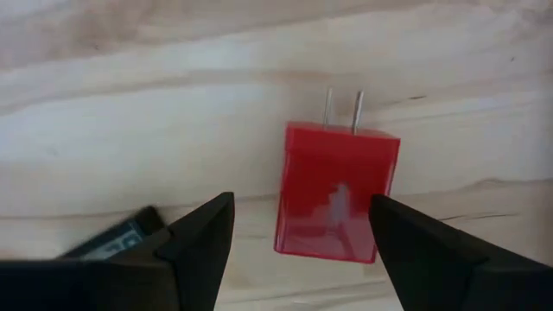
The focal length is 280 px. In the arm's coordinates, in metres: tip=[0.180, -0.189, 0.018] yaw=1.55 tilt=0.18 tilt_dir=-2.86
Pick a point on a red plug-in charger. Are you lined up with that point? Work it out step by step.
Red plug-in charger: pixel (321, 190)
Where the gripper would land: (301, 178)
Offset right in the image: about 0.007 m
Offset up in the image: about 0.005 m (measured parallel to the ground, though from here the point appears below the landing spot)
Image right, in the arm's axes = (cos(yaw), sin(yaw)) = (cos(1.55), sin(1.55)) = (0.021, 1.000)
Image up, in the arm's axes = (-sin(yaw), cos(yaw)) = (-1.000, 0.021)
Move = offset right * image right + offset up * image up = 0.007 * (0.021, 1.000) + 0.005 * (-1.000, 0.021) = (-0.005, 0.007) m
New position = tip + move = (0.180, -0.189) + (-0.005, 0.007) = (0.175, -0.182) m
Distance to move = sqrt((-0.005)^2 + 0.007^2) = 0.009 m
Lined up (within 0.02 m)? 0.009 < 0.02, so yes
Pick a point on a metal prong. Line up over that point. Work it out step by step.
Metal prong: pixel (359, 93)
Where the gripper would land: (301, 178)
Offset right in the image: about 0.028 m
Offset up in the image: about 0.043 m
Image right, in the arm's axes = (cos(yaw), sin(yaw)) = (cos(1.55), sin(1.55)) = (0.021, 1.000)
Image up, in the arm's axes = (-sin(yaw), cos(yaw)) = (-1.000, 0.021)
Move = offset right * image right + offset up * image up = 0.028 * (0.021, 1.000) + 0.043 * (-1.000, 0.021) = (-0.042, 0.029) m
New position = tip + move = (0.180, -0.189) + (-0.042, 0.029) = (0.138, -0.160) m
Distance to move = sqrt((-0.042)^2 + 0.029^2) = 0.051 m
Already lined up (within 0.02 m)? 0.051 >= 0.02, so no
